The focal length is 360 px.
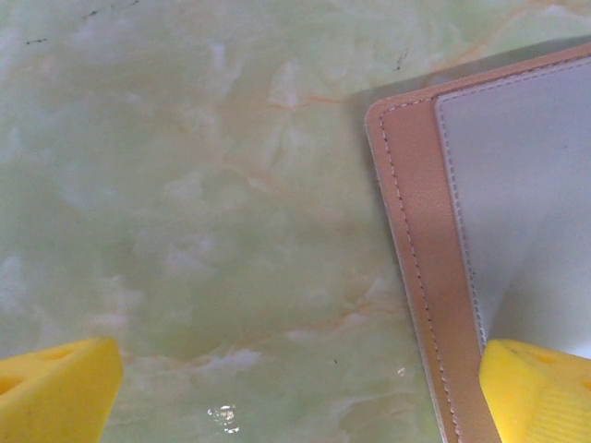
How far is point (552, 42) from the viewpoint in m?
0.095

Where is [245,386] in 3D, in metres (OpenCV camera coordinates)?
(-0.014, 0.045, 0.098)

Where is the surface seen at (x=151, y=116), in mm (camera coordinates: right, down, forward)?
(-39, -28, 97)

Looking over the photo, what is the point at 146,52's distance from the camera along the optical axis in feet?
0.317

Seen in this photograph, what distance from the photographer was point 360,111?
0.096 metres

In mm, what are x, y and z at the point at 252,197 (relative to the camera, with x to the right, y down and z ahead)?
(-11, -6, 97)

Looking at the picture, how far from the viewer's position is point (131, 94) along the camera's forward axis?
0.318 ft

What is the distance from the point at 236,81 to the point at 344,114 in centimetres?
3.0

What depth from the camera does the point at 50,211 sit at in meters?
0.098

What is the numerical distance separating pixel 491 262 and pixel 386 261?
2.8cm

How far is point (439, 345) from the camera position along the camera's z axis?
0.317 ft

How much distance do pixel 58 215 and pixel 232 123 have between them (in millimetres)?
54

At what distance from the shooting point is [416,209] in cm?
9.6

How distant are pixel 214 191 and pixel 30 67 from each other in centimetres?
6.0

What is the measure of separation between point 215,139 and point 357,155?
0.038m

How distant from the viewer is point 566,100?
3.72 inches

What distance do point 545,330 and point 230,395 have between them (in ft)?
0.285

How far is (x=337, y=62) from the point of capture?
0.315 feet
